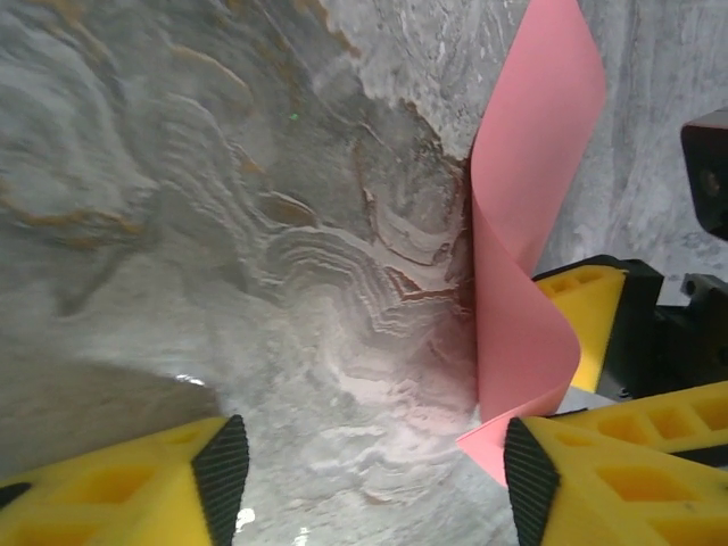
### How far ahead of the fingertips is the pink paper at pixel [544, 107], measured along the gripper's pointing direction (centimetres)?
11.3 cm

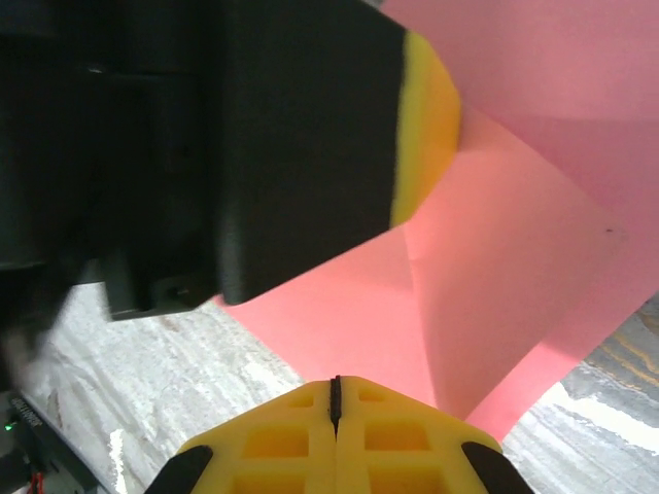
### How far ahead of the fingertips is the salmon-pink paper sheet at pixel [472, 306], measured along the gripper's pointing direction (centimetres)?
2.7 cm

